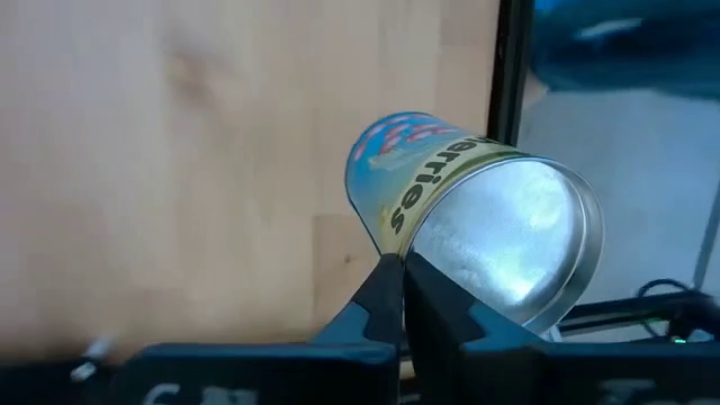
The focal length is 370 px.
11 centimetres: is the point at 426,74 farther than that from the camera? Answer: yes
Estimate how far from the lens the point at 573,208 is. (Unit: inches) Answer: about 5.1 inches
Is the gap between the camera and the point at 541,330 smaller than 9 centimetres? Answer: no
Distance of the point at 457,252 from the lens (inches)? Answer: about 5.1 inches
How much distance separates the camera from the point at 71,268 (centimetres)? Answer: about 24.5 centimetres
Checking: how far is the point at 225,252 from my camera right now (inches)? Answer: about 10.7 inches
